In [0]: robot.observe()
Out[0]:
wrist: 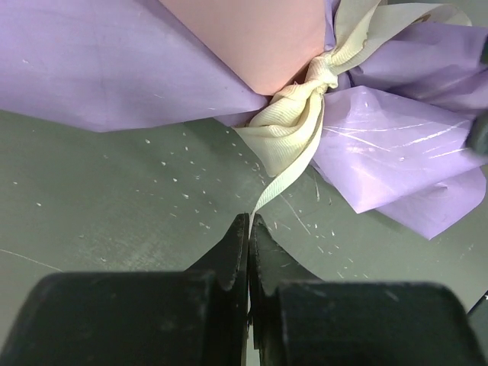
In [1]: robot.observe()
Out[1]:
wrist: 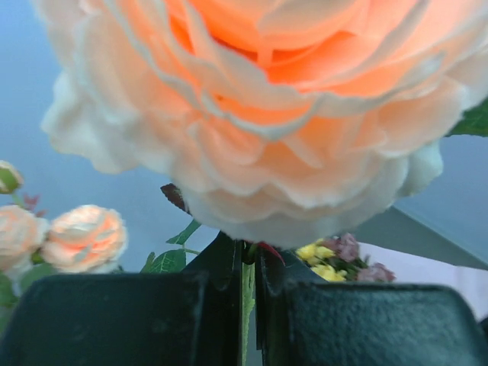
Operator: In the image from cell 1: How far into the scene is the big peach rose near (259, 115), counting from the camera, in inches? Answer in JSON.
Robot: {"value_in": 2.3}
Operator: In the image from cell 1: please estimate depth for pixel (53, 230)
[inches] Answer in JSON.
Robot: {"value_in": 10.6}
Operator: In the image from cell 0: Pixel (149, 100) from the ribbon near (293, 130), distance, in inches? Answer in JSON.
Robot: {"value_in": 2.1}
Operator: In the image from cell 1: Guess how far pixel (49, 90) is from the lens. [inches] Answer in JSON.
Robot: {"value_in": 16.1}
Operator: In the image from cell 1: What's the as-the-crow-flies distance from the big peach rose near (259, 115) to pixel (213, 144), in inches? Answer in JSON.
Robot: {"value_in": 0.4}
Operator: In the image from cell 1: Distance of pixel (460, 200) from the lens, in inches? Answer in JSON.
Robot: {"value_in": 28.7}
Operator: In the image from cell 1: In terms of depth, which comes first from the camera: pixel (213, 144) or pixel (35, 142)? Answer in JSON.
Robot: {"value": "pixel (213, 144)"}
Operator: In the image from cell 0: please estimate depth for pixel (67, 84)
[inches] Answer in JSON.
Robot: {"value_in": 3.7}
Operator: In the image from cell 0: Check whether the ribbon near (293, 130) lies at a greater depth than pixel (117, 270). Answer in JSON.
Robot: {"value": false}
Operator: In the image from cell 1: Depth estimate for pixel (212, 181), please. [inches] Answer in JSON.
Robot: {"value_in": 2.5}
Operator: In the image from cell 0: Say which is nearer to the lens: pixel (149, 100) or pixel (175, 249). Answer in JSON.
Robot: {"value": "pixel (149, 100)"}
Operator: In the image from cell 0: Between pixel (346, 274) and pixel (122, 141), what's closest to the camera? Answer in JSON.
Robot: {"value": "pixel (122, 141)"}
